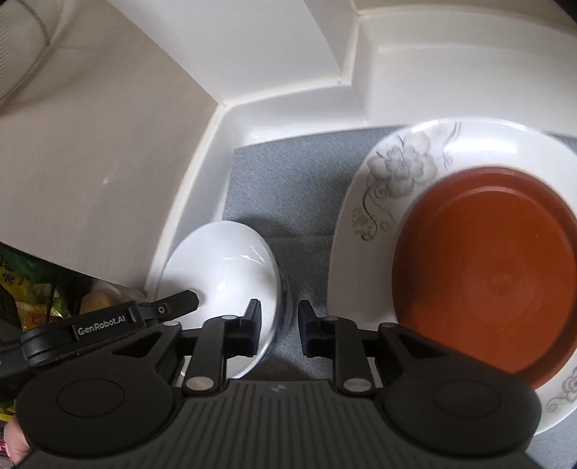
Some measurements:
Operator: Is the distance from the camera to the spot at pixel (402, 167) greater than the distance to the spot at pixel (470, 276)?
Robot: Yes
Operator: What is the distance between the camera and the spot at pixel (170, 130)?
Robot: 22.7 cm
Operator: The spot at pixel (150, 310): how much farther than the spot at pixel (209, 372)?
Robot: 11.0 cm
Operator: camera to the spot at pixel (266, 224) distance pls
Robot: 24.1 cm
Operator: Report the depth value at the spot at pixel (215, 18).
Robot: 15.8 cm
